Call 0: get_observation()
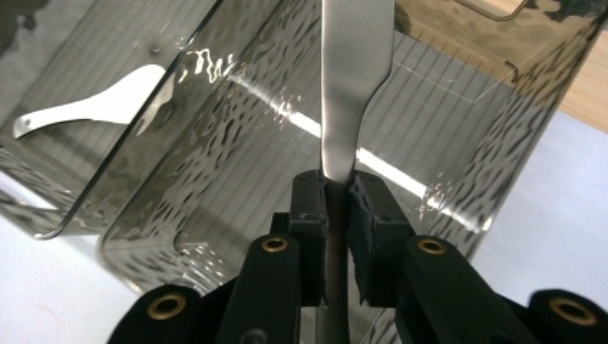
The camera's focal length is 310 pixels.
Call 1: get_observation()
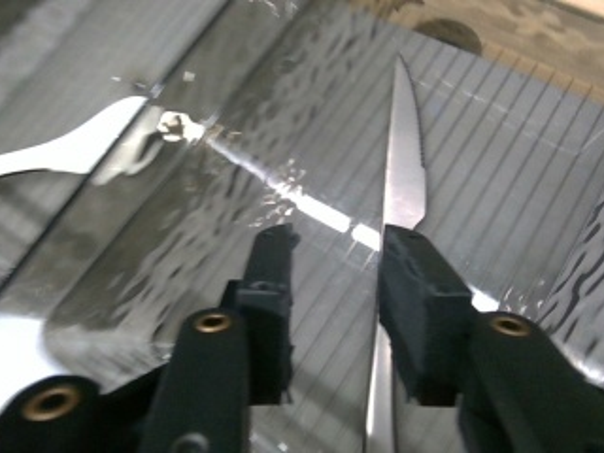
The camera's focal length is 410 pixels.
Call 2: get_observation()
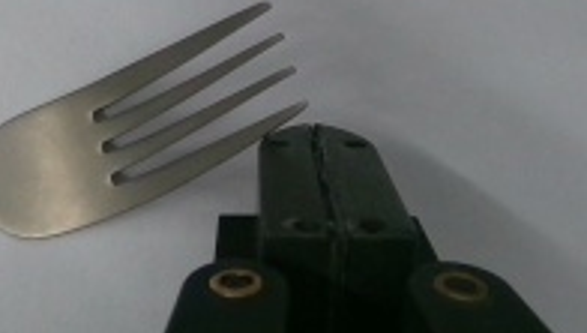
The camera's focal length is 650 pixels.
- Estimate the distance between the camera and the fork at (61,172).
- 114mm
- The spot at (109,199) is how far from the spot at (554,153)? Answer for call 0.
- 291mm
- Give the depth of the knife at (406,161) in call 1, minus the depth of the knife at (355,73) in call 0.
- 130mm
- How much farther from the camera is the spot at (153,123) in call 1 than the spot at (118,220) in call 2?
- 46mm
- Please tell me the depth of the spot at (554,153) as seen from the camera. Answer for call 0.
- 218mm
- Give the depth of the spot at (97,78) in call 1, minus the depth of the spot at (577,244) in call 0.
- 49mm
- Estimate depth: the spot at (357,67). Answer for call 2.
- 118mm
